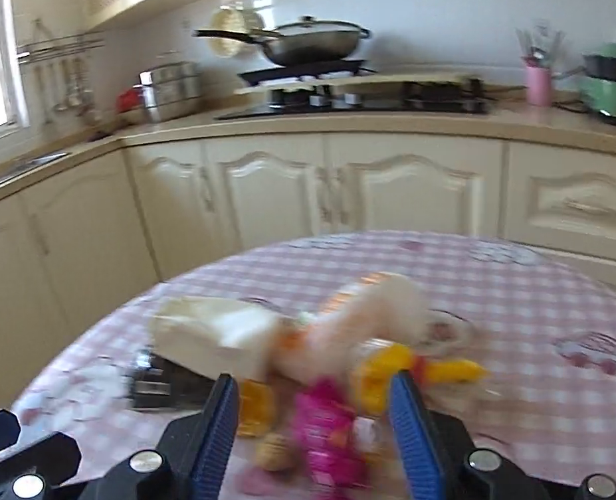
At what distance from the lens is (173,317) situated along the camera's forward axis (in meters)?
0.267

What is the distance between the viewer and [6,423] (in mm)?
144

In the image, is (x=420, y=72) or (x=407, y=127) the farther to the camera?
(x=420, y=72)

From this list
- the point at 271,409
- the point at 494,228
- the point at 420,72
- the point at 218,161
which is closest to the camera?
the point at 271,409

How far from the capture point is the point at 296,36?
106.6 cm

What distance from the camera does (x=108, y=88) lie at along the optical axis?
1.763 meters

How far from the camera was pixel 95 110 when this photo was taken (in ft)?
5.619

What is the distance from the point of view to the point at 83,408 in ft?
0.870

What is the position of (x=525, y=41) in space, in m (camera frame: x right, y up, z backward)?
(0.655, 0.651, -1.007)

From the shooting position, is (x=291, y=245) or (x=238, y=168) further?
(x=238, y=168)

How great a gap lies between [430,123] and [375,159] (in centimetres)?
15.6

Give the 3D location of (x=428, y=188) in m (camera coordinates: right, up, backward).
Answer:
(0.259, 0.134, -0.855)

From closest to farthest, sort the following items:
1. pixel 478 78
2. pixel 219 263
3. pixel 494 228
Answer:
1. pixel 219 263
2. pixel 494 228
3. pixel 478 78

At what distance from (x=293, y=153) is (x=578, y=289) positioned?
0.780 m

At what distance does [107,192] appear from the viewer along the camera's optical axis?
129.8 cm

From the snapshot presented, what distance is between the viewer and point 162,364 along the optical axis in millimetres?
275

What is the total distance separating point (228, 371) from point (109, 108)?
1963 millimetres

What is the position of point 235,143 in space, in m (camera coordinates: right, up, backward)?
(-0.195, 0.289, -1.073)

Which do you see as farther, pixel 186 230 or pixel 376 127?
pixel 186 230

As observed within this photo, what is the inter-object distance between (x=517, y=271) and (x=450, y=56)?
1.091m

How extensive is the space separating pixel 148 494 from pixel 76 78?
6.760 ft

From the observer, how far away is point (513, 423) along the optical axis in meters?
0.213

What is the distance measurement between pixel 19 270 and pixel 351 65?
1.200 metres
